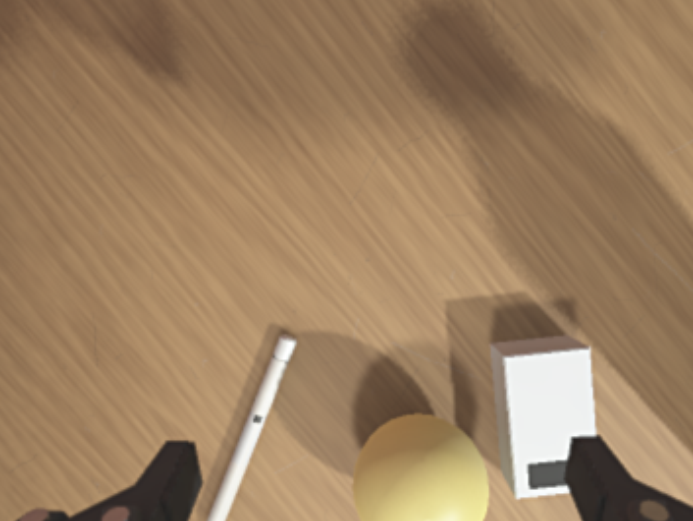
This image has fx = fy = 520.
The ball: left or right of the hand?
right
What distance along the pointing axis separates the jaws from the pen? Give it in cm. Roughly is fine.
9 cm
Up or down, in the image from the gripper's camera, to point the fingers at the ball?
down
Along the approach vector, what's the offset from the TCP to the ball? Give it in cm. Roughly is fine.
5 cm
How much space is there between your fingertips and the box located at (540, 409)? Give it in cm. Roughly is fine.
12 cm
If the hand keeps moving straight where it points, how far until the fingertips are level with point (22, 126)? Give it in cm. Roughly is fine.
15 cm
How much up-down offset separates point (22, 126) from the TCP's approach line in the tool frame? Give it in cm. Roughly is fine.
up: 5 cm
